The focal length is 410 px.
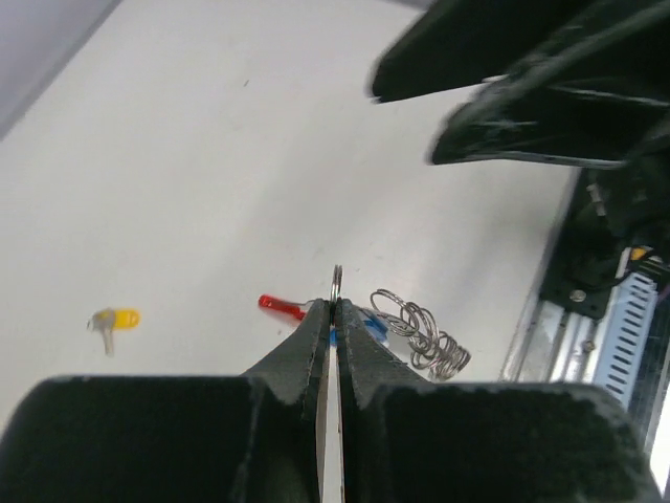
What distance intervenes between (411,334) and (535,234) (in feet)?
0.626

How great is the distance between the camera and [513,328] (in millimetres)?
445

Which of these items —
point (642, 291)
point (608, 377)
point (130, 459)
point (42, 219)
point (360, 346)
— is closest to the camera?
point (130, 459)

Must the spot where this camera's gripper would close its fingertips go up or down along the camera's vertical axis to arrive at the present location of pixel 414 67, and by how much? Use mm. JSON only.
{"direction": "up", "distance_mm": 80}

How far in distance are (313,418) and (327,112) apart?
21.37 inches

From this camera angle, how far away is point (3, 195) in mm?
526

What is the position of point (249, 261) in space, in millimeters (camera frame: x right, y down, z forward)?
(-101, 7, 483)

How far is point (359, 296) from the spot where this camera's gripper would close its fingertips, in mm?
316

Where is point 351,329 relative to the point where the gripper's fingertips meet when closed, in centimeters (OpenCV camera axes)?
(0.4, 0.2, -4.1)

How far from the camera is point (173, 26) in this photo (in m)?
0.608

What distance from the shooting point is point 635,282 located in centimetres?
45.9

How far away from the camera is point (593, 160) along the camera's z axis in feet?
0.470

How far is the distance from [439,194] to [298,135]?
0.196m

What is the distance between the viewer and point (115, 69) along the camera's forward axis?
587 mm

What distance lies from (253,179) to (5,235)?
1.041ft

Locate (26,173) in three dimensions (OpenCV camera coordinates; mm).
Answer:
(-408, -108, 536)

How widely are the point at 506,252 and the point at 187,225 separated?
380 mm

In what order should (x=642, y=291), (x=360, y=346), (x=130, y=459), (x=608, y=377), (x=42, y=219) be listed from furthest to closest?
(x=42, y=219) → (x=642, y=291) → (x=608, y=377) → (x=360, y=346) → (x=130, y=459)

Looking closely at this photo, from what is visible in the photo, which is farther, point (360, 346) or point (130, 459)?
point (360, 346)

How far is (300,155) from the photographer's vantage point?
52.6cm

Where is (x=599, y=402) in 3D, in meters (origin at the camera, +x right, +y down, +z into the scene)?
(0.021, 0.012, 0.033)

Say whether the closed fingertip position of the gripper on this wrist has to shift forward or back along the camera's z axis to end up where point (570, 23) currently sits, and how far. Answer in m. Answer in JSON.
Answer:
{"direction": "back", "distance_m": 0.039}

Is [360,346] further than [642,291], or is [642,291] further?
[642,291]

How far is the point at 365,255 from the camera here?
1.573ft

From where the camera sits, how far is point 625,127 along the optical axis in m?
0.136

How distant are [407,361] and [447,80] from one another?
0.343m

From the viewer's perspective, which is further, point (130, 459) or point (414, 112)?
point (414, 112)
